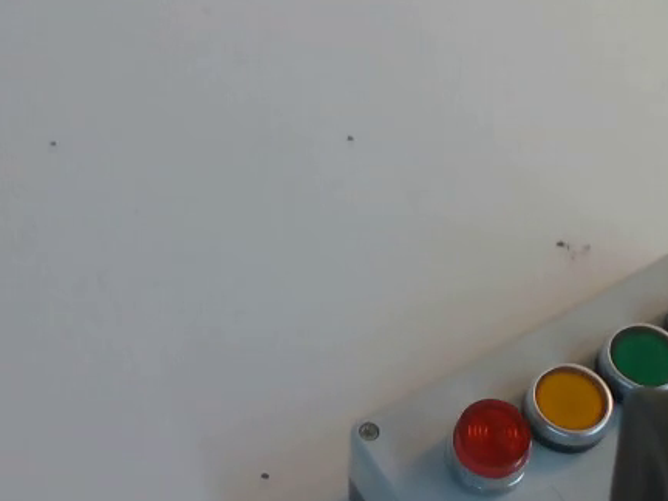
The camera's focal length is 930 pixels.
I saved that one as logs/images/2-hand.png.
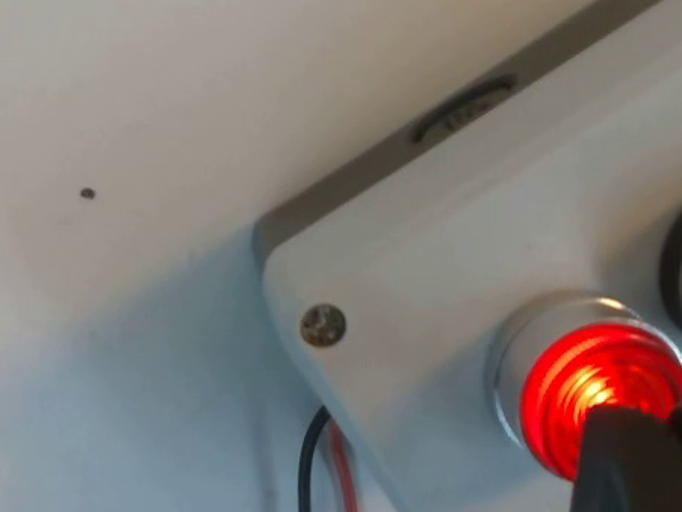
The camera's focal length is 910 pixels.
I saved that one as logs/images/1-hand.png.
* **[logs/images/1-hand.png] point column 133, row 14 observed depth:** 0.19 m
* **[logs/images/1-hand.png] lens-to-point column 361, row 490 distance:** 0.22 m
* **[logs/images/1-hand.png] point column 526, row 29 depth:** 0.20 m
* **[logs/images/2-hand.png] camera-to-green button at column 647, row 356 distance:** 0.34 m
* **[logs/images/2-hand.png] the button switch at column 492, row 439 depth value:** 0.32 m
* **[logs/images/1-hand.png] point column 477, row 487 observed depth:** 0.16 m
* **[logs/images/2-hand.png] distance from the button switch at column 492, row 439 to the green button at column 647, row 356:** 0.07 m
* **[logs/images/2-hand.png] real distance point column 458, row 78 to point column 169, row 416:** 0.26 m
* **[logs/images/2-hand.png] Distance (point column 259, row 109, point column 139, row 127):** 0.07 m
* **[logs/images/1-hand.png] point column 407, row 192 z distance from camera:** 0.14 m
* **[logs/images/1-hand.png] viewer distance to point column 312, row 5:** 0.19 m
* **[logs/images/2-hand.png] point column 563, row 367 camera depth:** 0.33 m
